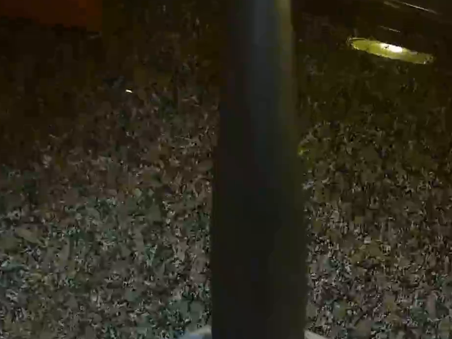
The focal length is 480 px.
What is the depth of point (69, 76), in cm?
53.1
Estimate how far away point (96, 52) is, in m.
0.534
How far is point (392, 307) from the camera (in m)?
0.549
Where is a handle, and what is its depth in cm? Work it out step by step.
Pixel: (259, 218)
Endpoints: (212, 229), (304, 228)
Span in the image = √((304 - 212)² + (229 - 228)²) = 92 px
True span ≈ 2.0 cm
Depth = focal length × true span / span in the image = 480 × 2.0 / 92 = 10.4 cm
